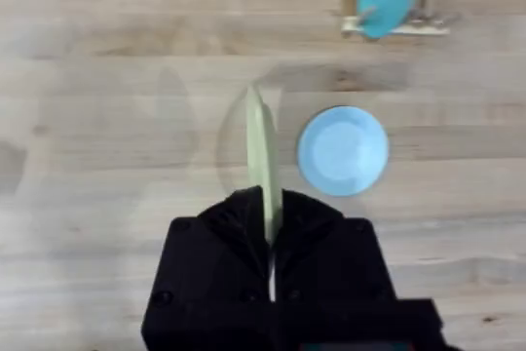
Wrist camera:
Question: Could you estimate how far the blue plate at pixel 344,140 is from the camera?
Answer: Depth: 454mm.

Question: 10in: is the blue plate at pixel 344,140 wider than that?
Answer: No.

